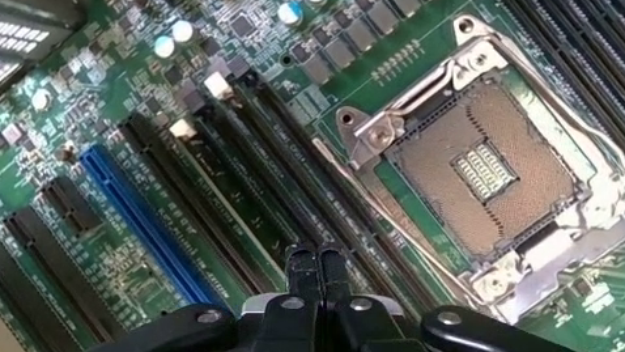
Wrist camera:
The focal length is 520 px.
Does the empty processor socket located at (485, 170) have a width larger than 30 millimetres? yep
